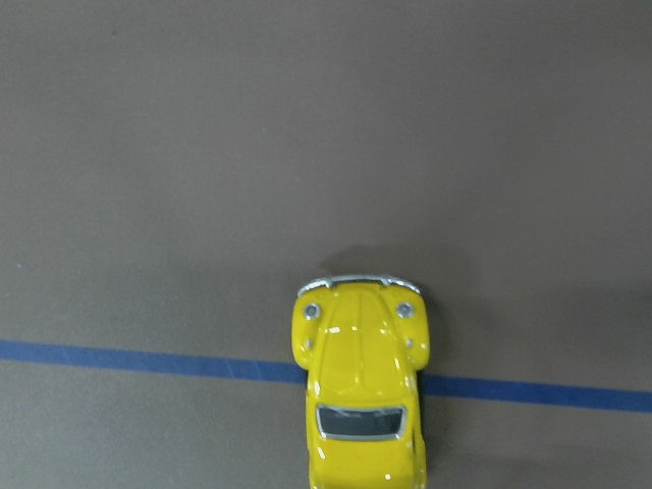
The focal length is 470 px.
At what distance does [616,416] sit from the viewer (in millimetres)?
191

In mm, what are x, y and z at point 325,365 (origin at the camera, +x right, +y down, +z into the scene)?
(0, 40, 161)

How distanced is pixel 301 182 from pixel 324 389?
7.1 cm

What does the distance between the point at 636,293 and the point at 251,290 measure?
14.2 centimetres

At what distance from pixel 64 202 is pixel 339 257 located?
0.10 meters

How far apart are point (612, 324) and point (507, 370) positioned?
0.137 ft

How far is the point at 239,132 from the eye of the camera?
160 millimetres

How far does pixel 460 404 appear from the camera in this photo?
196mm

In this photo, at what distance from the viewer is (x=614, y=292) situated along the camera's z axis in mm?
171

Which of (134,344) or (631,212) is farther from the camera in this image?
(134,344)

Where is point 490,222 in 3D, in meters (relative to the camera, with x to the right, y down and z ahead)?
(0.057, -0.008, 0.165)

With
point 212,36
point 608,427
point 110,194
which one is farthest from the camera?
point 608,427

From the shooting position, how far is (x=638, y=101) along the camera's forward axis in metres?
0.15

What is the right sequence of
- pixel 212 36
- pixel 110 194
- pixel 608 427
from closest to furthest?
pixel 212 36 → pixel 110 194 → pixel 608 427

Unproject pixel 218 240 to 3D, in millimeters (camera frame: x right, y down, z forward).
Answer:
(-40, -2, 176)

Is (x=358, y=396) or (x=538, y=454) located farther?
(x=538, y=454)

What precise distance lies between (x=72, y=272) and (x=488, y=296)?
0.529ft

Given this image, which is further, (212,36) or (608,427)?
(608,427)

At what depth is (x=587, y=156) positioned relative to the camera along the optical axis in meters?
0.15

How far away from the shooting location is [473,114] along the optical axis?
0.15 m

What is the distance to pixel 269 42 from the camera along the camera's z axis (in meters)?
0.15

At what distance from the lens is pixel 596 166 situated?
0.15 m

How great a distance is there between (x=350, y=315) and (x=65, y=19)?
0.13 metres
